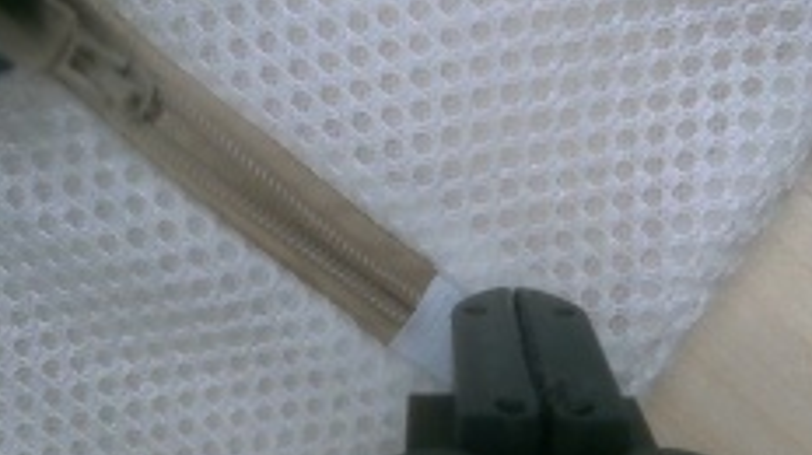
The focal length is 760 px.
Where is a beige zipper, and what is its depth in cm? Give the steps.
Position in the image: (232, 180)
Edge pixels: (175, 184), (232, 109)
Span in pixels = √((232 - 175)² + (184 - 109)²) = 94 px
Actual span ≈ 1.4 cm
Depth = focal length × actual span / span in pixels = 760 × 1.4 / 94 = 11.3 cm
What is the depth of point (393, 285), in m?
0.11
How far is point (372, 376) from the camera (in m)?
0.11
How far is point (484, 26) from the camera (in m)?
0.10
